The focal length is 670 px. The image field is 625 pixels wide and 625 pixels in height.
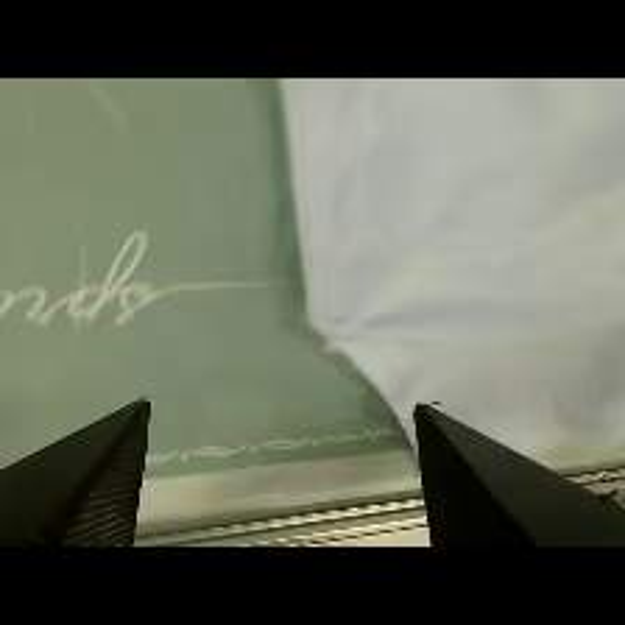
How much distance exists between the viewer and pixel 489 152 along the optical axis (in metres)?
0.259

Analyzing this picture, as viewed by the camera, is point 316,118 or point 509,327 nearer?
point 316,118

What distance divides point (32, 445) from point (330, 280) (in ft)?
0.526

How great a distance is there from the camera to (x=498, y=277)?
12.29 inches

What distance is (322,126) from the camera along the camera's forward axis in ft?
0.769

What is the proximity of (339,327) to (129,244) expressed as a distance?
10.1 cm

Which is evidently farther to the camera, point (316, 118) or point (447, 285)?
point (447, 285)

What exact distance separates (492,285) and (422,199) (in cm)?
7.2

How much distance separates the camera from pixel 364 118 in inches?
9.27

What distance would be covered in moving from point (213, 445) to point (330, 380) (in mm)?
71

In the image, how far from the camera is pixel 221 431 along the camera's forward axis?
1.126 feet

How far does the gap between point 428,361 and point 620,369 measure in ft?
0.469

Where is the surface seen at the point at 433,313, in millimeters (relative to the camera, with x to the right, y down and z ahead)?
(67, -5, 316)

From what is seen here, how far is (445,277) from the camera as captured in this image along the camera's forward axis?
0.301 m

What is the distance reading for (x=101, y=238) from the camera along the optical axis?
9.96 inches

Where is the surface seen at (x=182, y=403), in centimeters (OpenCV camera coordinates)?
(-5.2, 3.8, 32.0)

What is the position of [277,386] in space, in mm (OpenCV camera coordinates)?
(-7, 31, 330)

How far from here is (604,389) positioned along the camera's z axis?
1.359 feet

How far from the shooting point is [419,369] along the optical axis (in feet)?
1.137

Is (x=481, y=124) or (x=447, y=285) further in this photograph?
(x=447, y=285)

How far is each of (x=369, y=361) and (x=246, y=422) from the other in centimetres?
7.0
